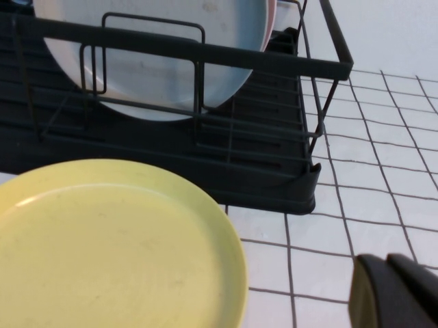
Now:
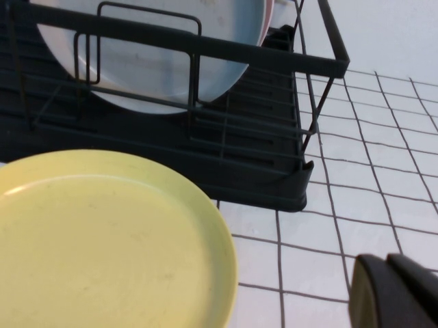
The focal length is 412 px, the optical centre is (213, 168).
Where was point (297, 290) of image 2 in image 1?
[308, 293]
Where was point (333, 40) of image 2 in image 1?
[336, 43]
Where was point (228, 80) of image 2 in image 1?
[232, 85]
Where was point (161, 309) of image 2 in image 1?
[173, 315]
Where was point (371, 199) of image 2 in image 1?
[380, 200]
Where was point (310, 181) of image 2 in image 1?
[318, 183]
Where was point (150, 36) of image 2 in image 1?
[154, 46]
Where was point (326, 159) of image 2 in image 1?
[333, 160]
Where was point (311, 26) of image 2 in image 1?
[314, 29]
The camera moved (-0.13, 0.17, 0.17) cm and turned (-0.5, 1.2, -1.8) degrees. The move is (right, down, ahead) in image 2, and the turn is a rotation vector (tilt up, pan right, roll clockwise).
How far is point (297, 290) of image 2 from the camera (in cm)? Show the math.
Match in image 1: (308, 293)
Lens distortion: small
With the camera's turn undone = (308, 293) rotated by (0.5, -1.2, 1.8) degrees = (295, 291)
Disparity in x = 295 - 297 = -2 px, too small to triangulate
Depth ≈ 29.2 cm
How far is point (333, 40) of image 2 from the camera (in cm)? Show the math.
Match in image 1: (336, 43)
Lens distortion: small
With the camera's turn undone = (336, 43) rotated by (0.5, -1.2, 1.8) degrees = (331, 44)
Disparity in y = 44 - 40 = 4 px, too small to triangulate
Depth ≈ 28.9 cm
